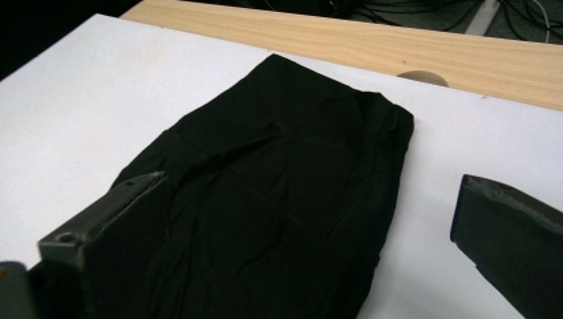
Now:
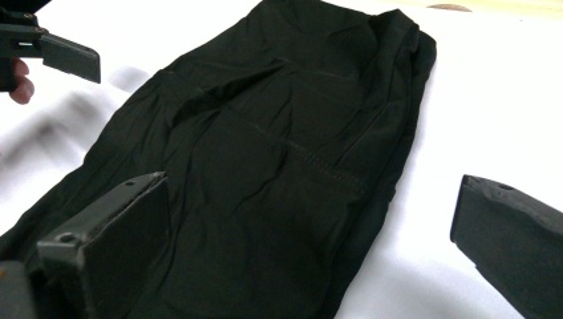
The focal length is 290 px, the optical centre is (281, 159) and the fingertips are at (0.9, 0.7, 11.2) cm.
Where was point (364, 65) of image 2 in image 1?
[351, 137]
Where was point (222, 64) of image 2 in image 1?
[223, 126]
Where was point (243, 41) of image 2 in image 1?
[242, 103]
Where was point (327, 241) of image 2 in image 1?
[320, 309]
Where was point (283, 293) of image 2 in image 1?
out of view
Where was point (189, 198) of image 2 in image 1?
[194, 262]
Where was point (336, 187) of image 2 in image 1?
[328, 257]
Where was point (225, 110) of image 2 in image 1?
[226, 174]
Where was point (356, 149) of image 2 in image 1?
[345, 221]
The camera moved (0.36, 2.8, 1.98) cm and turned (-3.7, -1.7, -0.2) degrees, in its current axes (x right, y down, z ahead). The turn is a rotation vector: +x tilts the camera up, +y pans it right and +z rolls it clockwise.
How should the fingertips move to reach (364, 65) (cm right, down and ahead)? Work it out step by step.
Match in image 1: (351, 137)
Lens distortion: small
With the camera's turn undone = (351, 137) rotated by (3.7, 1.7, 0.2) degrees = (361, 118)
Shift in y = 118 - 65 = 53 px
Pixels from centre = 118 - 159 = -41 px
Depth = (focal length · move down - pixels from centre · move ahead) / shift = (290 · 2.8 - (-41) · 1.98) / 53 = (812 - (-81.18)) / 53 = 893.18 / 53 = 16.9 cm
Right of the camera = (x - centre x) · depth / focal length = (364 - 281) · 16.9 / 290 = 4.8 cm
Down from the camera = (y - centre y) · depth / focal length = (65 - 159) · 16.9 / 290 = -5.5 cm
From the fingertips = (right, down, depth) - fingertips = (4.8, -5.5, 16.9) - (0.9, 0.7, 11.2) = (3.9, -6.2, 5.7) cm
If I closed now, would that point be between the fingertips? no
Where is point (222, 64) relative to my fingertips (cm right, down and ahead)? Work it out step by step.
Match in image 1: (223, 126)
Lens distortion: small
With the camera's turn undone = (223, 126) rotated by (3.7, 1.7, 0.2) degrees = (232, 107)
Shift in y = 107 - 64 = 43 px
Pixels from centre = 107 - 159 = -52 px
Depth = (focal length · move down - pixels from centre · move ahead) / shift = (290 · 2.8 - (-52) · 1.98) / 43 = (812 - (-102.96)) / 43 = 914.96 / 43 = 21.3 cm
Right of the camera = (x - centre x) · depth / focal length = (222 - 281) · 21.3 / 290 = -4.3 cm
Down from the camera = (y - centre y) · depth / focal length = (64 - 159) · 21.3 / 290 = -7.0 cm
From the fingertips = (right, down, depth) - fingertips = (-4.3, -7.0, 21.3) - (0.9, 0.7, 11.2) = (-5.2, -7.7, 10.1) cm
If I closed now, would that point be between the fingertips? no
